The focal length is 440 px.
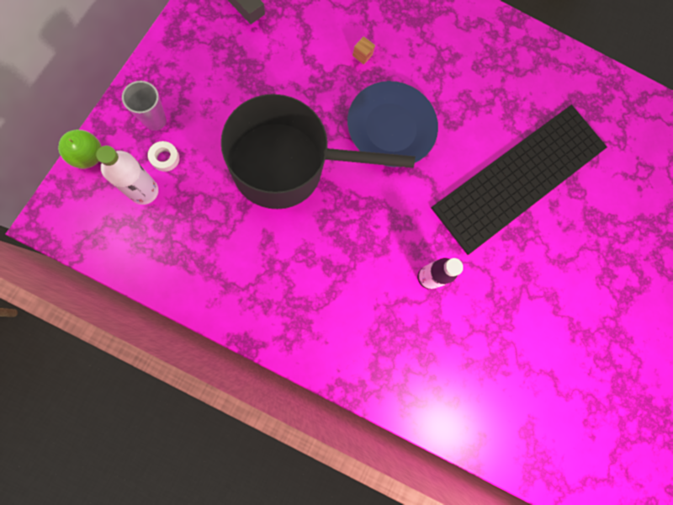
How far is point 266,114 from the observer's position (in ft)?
2.967

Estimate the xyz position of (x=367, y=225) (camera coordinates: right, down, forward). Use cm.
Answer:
(6.5, -5.8, 93.3)

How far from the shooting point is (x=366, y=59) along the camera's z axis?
0.990 metres

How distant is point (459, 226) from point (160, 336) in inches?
24.54

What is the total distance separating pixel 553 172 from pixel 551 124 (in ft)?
0.388

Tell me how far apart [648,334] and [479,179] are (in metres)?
0.496

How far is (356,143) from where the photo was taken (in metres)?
0.941

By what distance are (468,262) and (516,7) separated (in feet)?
5.604

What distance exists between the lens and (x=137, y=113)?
0.832m

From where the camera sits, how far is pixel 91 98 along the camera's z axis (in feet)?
3.990

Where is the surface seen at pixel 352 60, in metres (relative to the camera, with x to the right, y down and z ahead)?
(0.038, -0.440, 1.002)

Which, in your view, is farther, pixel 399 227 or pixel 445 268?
pixel 399 227

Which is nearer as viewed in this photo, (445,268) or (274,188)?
(445,268)

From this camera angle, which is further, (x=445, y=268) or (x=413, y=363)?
(x=413, y=363)

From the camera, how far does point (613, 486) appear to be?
0.884m

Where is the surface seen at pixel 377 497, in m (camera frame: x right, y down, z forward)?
(0.149, 0.893, 1.595)

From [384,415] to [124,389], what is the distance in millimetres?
1127

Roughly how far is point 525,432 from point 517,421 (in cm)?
2.6

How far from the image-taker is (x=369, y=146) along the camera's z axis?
95.8cm

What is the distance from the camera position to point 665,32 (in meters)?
2.112

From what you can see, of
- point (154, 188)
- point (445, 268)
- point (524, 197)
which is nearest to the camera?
point (445, 268)

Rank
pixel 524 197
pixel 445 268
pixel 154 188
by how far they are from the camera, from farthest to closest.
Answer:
pixel 524 197
pixel 154 188
pixel 445 268

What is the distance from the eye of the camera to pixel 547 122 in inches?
39.72
